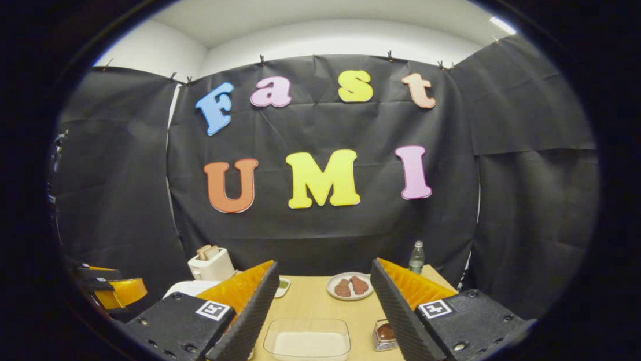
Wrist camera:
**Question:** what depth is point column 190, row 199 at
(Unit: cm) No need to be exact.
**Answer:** 82 cm.

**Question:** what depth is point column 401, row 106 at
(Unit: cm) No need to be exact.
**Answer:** 93 cm.

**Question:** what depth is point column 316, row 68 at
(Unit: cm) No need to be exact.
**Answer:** 95 cm.

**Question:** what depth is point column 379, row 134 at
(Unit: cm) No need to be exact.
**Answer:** 93 cm.

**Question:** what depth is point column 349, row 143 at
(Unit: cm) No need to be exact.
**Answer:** 93 cm.

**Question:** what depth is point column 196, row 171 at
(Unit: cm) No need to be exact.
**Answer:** 85 cm.

